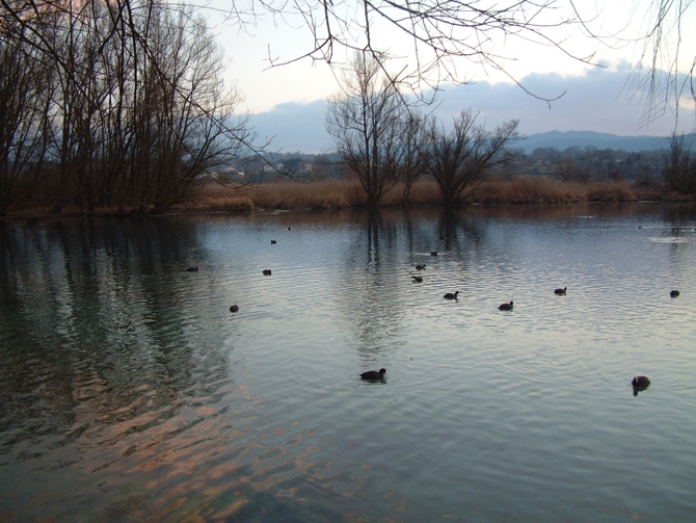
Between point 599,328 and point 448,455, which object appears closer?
point 448,455

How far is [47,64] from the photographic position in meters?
5.00

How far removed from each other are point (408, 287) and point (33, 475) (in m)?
8.37

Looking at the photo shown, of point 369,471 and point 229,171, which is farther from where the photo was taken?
point 229,171

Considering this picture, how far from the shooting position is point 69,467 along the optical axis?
15.6 feet

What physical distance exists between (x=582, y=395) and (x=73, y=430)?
5058 millimetres

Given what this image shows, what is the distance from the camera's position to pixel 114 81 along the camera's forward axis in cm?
603

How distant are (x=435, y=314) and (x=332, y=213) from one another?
28947 mm

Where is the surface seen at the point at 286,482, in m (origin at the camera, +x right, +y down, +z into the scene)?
(-0.48, 1.71, 4.47)

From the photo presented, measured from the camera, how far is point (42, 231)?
26.8 metres

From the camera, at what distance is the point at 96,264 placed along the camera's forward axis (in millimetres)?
16156

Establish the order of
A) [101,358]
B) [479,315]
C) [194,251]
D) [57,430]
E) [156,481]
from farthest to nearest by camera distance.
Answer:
[194,251], [479,315], [101,358], [57,430], [156,481]

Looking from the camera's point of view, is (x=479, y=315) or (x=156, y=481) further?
(x=479, y=315)

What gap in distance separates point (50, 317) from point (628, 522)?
30.3 feet

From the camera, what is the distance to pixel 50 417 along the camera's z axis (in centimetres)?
573

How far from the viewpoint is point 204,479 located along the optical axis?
4.53 meters

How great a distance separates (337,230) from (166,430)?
813 inches

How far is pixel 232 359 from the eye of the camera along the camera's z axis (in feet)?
24.3

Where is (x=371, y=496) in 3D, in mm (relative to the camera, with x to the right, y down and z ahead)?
(171, 1721, 4238)

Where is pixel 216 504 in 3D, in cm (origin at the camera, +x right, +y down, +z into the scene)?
(-96, 177, 421)

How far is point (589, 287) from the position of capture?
452 inches

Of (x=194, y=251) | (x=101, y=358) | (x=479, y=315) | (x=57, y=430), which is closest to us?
(x=57, y=430)

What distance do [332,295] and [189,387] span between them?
5132 millimetres
